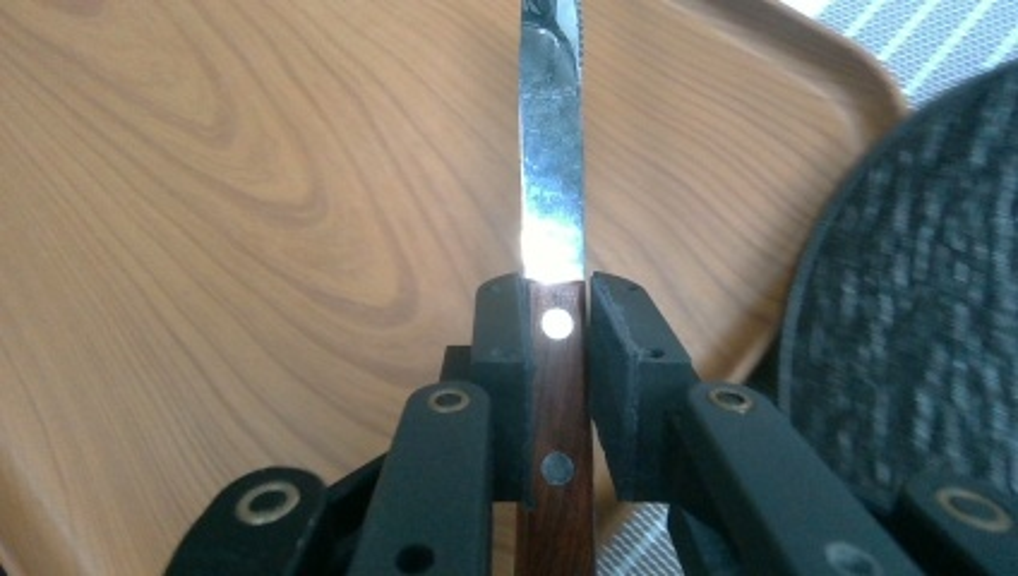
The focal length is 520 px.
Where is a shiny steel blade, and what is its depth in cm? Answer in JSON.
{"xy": [553, 25], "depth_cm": 10.4}
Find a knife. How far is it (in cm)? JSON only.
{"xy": [555, 519], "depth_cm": 8.3}
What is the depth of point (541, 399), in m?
0.09
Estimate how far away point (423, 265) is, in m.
0.16
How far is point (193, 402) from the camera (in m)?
0.15
